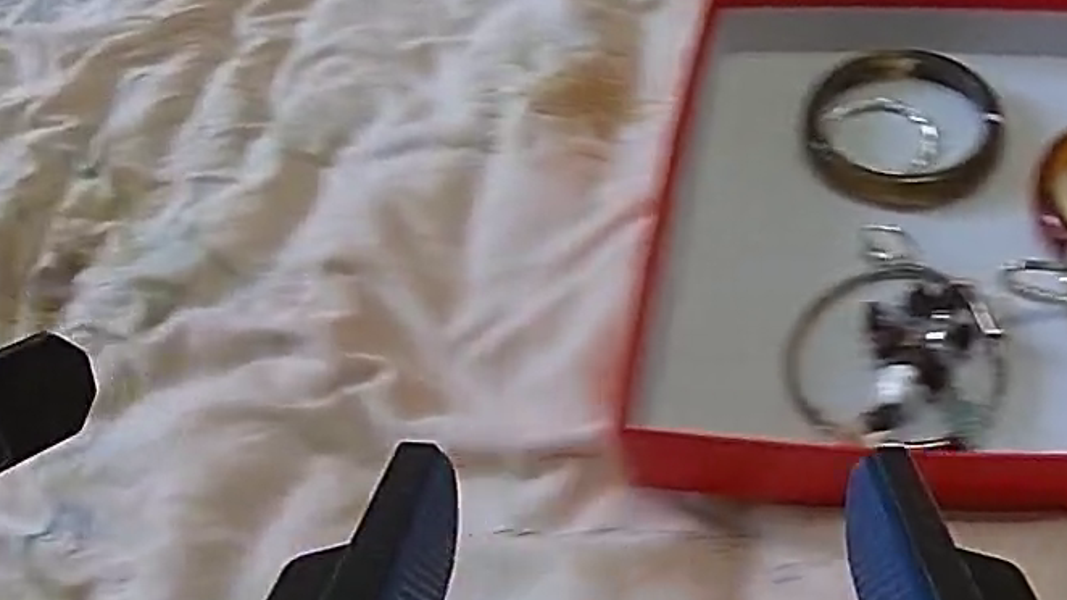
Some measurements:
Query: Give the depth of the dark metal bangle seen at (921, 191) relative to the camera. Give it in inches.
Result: 13.5 inches
